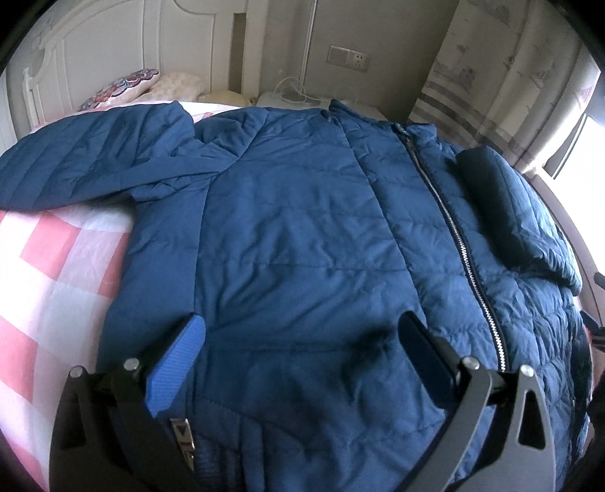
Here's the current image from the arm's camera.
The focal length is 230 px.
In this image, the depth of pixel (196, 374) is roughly 0.092 metres.
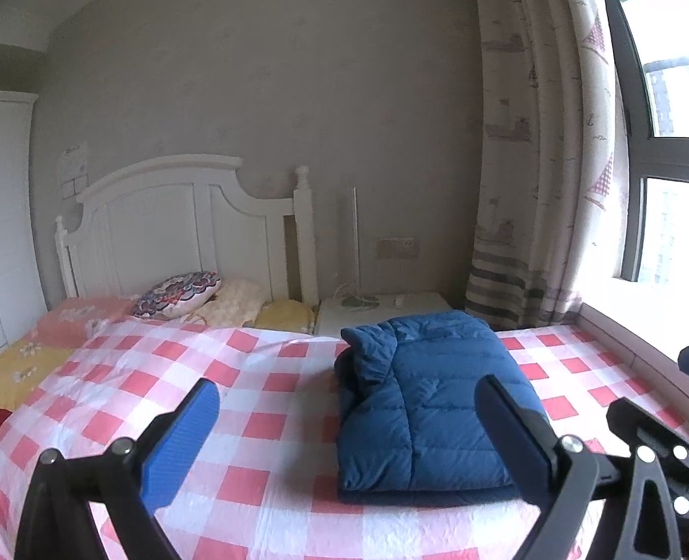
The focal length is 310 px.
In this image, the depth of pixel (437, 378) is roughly 0.337 metres.
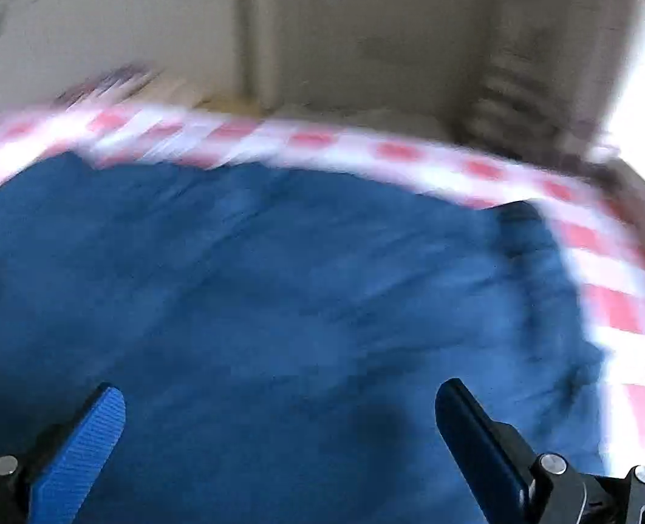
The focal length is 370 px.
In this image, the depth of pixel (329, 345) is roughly 0.179 metres.
